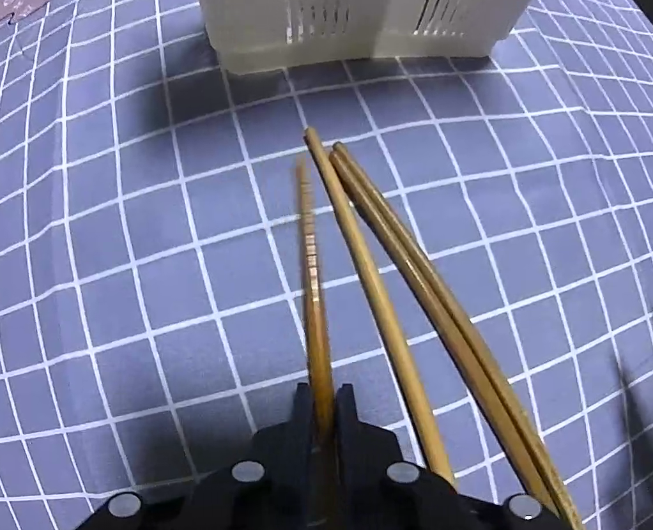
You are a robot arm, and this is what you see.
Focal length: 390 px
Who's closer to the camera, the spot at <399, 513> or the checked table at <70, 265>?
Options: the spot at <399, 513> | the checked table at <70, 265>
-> the spot at <399, 513>
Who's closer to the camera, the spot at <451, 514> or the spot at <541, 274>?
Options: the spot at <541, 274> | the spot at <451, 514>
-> the spot at <451, 514>
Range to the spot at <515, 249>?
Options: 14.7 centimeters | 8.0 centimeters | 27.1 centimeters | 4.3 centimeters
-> 14.7 centimeters
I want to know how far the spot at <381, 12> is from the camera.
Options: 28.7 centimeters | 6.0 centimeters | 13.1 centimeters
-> 13.1 centimeters
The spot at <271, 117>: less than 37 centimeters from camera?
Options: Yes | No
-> Yes
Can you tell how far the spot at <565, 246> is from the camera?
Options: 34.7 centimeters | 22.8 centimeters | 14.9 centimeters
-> 14.9 centimeters
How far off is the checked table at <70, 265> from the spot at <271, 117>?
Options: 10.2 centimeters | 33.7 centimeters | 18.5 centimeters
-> 10.2 centimeters
